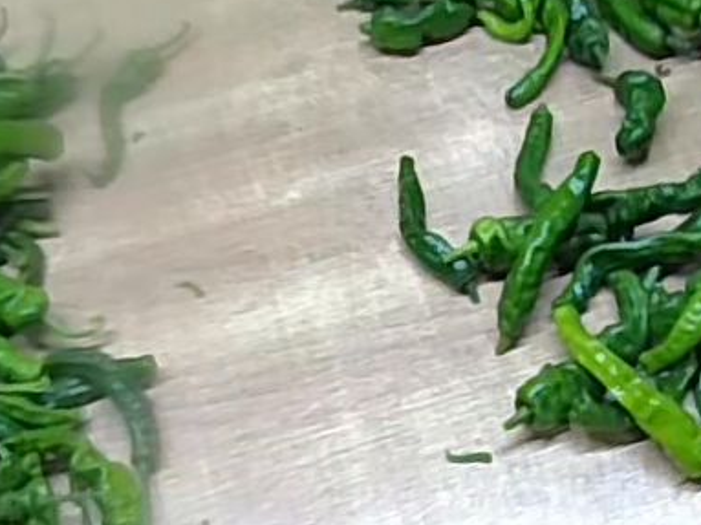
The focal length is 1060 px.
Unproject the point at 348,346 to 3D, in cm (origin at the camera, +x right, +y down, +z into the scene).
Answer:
(-0.1, 5.2, 64.4)

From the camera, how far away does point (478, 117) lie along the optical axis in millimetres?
749

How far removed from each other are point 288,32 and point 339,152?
4.79 inches

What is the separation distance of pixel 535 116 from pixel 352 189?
0.443 feet

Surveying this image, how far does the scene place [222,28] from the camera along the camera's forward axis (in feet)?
2.669

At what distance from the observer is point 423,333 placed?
65.3 centimetres

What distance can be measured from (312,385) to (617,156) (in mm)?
266

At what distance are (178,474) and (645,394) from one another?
0.273 meters

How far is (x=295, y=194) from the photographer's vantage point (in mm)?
725

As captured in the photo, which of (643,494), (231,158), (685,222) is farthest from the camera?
(231,158)

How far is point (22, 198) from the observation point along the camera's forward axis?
0.730 m

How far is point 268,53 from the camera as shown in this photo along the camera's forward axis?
798 millimetres

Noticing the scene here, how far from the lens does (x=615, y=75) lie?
2.469 feet

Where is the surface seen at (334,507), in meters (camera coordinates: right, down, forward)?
(-0.009, 0.138, 0.587)

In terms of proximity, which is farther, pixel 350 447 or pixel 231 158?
pixel 231 158

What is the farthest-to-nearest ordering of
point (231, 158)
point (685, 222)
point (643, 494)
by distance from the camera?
point (231, 158) > point (685, 222) > point (643, 494)

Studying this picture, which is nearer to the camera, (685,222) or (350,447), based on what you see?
(350,447)

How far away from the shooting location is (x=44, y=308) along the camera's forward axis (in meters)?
0.663

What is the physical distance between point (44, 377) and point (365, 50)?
33.8 centimetres

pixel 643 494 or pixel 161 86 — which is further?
pixel 161 86

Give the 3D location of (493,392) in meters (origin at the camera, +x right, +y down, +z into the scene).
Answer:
(0.086, 0.078, 0.625)

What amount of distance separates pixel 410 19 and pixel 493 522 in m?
0.379

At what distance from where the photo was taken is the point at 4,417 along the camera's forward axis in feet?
2.020
